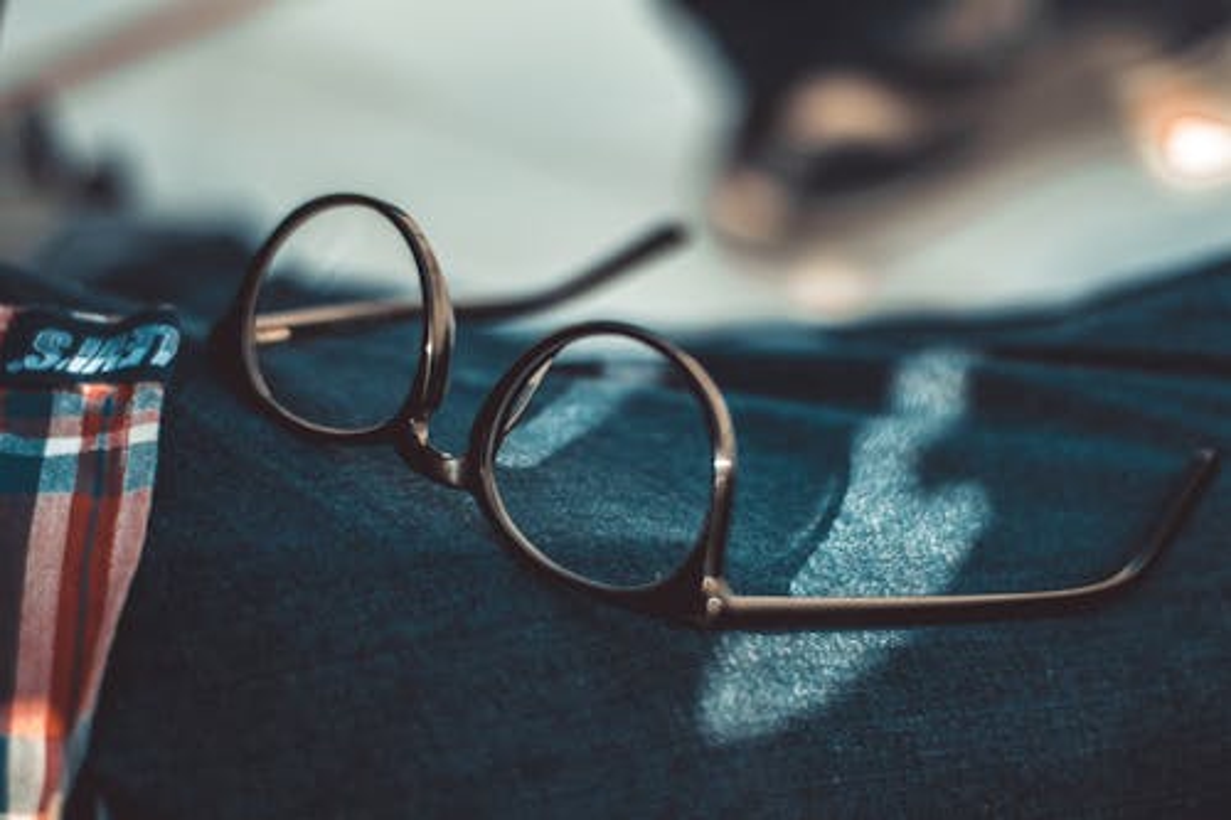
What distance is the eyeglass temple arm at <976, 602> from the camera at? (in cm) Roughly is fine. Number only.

30

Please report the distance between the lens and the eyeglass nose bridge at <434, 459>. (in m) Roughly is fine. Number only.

0.29

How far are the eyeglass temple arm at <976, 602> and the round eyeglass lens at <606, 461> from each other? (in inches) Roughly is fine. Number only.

3

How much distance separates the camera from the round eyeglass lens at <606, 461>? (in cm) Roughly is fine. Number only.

33

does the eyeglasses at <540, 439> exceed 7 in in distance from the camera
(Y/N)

Y

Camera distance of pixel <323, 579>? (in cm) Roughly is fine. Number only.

28

